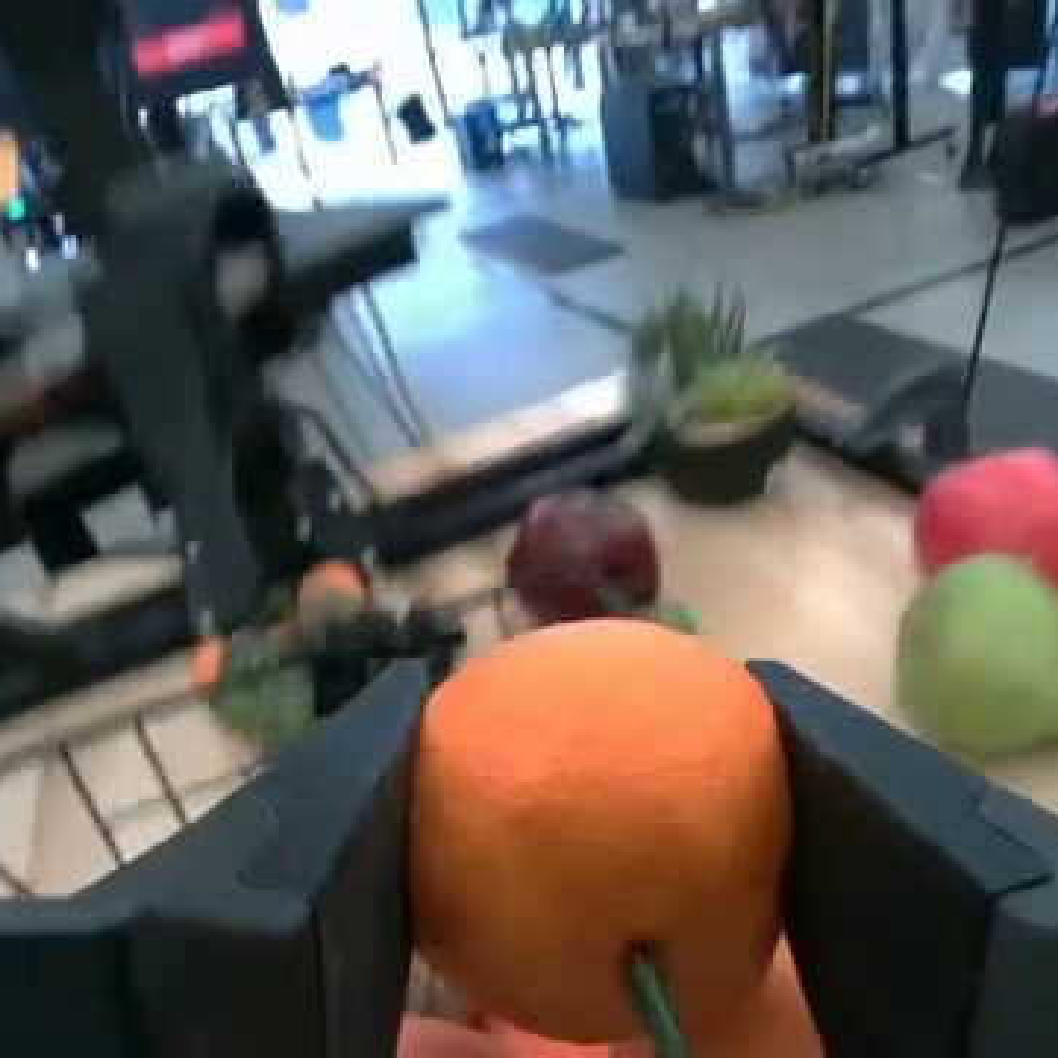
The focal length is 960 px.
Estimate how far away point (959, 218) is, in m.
3.713
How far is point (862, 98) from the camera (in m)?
4.827
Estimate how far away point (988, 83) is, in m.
4.031
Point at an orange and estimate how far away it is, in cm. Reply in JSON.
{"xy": [601, 792], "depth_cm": 8.1}
